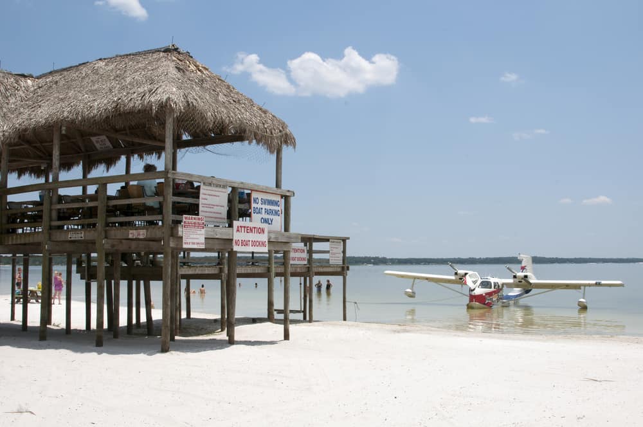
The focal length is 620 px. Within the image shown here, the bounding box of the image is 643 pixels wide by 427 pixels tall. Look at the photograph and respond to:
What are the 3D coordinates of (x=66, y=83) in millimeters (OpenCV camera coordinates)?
(-5454, -2772, 13203)

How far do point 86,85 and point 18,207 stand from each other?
3.07m

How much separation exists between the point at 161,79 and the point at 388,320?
17770mm

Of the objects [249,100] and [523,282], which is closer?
[249,100]

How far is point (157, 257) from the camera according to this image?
17.5 metres

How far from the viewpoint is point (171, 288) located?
12977 millimetres

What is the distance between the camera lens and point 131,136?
14.4 m

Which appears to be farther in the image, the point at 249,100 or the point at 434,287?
the point at 434,287

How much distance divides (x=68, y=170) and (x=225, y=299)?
7.29 metres

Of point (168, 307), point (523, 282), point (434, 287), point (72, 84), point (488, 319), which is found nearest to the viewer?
point (168, 307)

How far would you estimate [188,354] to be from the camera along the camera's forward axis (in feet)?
34.3

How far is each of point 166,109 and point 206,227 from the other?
2.19 meters

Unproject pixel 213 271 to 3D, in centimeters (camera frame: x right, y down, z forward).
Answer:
(-255, 136, 1462)

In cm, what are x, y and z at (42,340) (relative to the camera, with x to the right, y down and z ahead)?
(-553, 252, 1225)

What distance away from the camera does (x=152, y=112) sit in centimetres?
1091

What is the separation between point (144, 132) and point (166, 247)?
5.53 meters

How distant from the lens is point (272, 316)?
16875 millimetres

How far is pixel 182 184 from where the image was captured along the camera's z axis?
1161 cm

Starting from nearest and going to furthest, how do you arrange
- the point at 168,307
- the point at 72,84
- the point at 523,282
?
the point at 168,307, the point at 72,84, the point at 523,282

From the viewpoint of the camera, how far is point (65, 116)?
11641 mm

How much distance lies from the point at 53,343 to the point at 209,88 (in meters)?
5.82

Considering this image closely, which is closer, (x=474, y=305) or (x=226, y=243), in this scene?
(x=226, y=243)

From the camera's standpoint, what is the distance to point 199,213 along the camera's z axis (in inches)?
434
